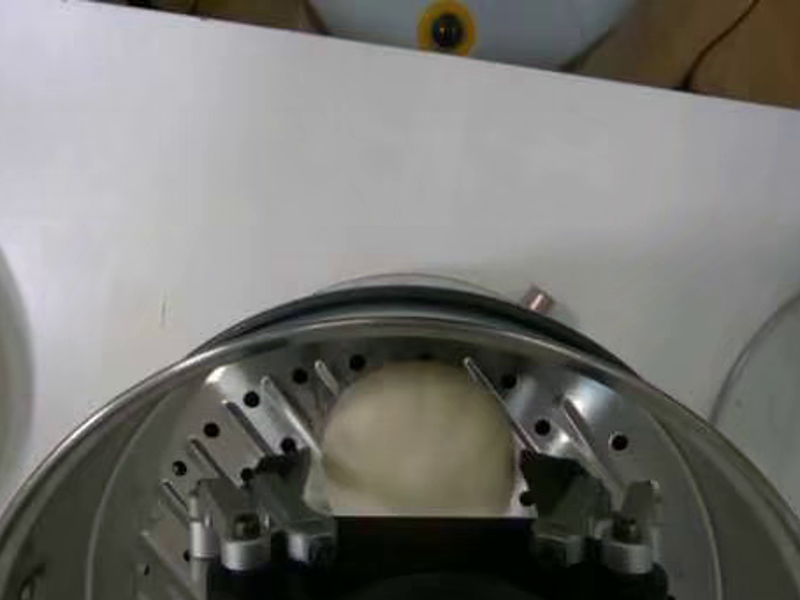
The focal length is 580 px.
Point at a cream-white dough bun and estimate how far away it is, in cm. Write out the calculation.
Pixel: (419, 437)
Edges: (322, 438), (514, 438)
Apparent size = 514 - 322 = 192 px
Real size ~ 7.3 cm
Depth = focal length * real size / apparent size = 580 * 7.3 / 192 = 22.1 cm
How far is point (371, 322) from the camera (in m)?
0.169
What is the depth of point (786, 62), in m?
1.005
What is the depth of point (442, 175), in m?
0.371
